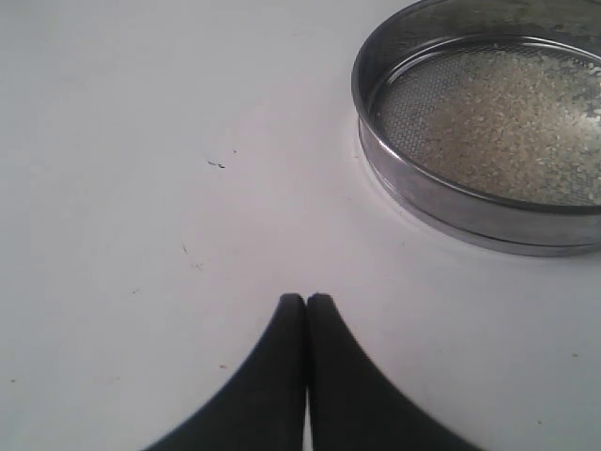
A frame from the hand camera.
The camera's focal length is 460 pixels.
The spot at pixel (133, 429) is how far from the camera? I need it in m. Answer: 0.210 m
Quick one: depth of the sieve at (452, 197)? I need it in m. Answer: 0.229 m
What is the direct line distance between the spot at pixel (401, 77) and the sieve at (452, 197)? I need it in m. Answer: 0.147 m
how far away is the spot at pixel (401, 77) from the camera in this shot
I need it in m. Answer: 0.344 m
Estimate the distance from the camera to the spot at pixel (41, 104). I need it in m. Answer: 0.384 m
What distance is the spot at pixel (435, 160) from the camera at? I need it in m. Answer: 0.289 m
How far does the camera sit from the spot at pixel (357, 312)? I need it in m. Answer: 0.235 m
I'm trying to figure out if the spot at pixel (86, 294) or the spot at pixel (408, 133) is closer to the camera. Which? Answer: The spot at pixel (86, 294)
